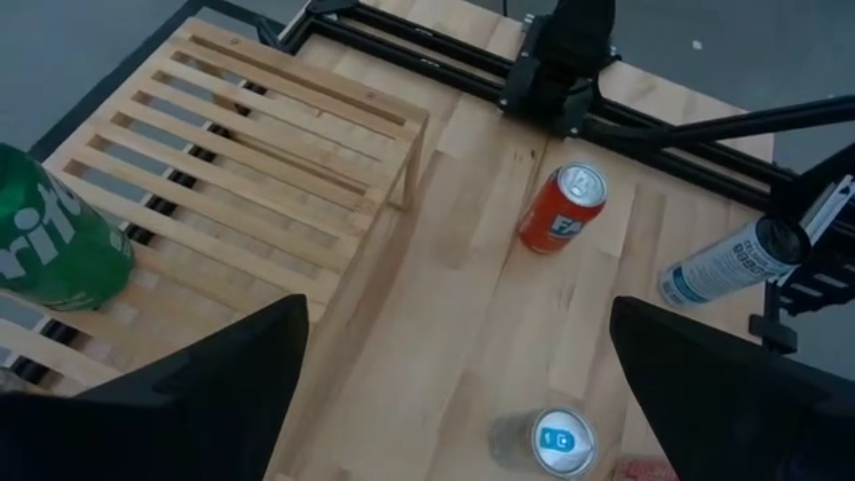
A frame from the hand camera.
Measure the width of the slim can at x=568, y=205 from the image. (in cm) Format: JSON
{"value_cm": 5.9}
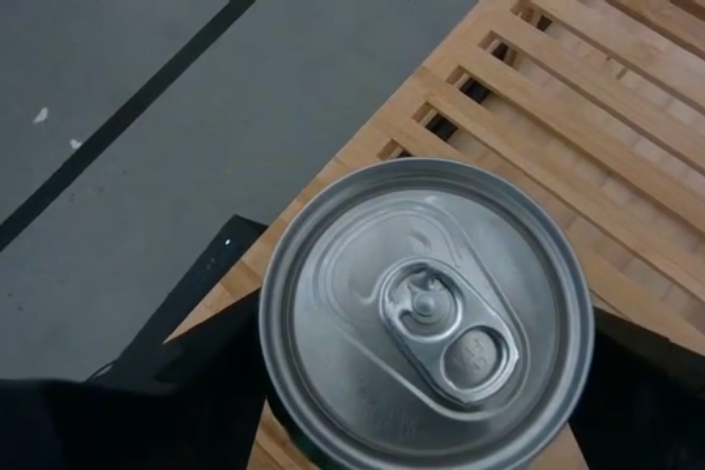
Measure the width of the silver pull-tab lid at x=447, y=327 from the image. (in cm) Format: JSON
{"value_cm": 1.5}
